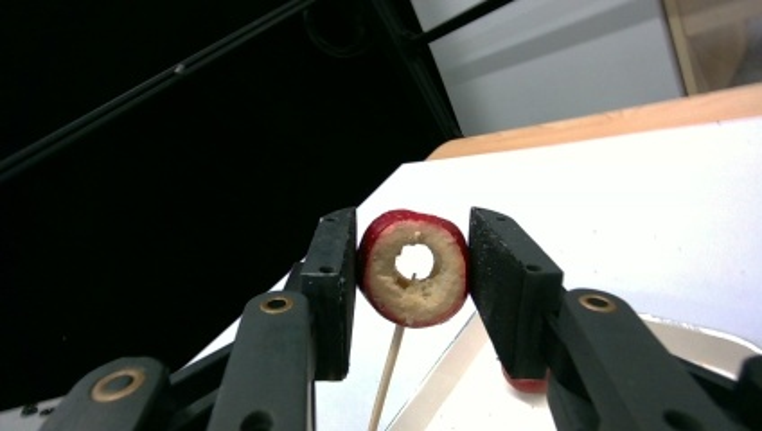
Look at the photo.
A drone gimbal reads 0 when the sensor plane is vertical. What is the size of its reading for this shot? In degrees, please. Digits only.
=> 21
